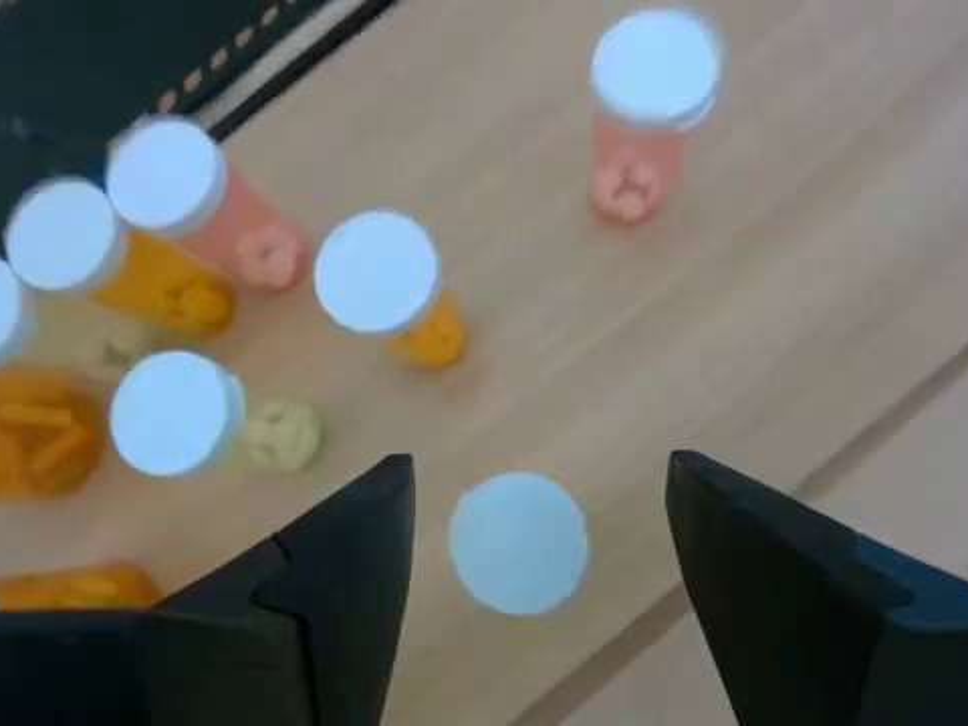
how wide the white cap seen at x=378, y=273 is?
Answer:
2.7 cm, roughly.
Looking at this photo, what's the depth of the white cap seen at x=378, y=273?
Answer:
It's about 13.7 cm away.
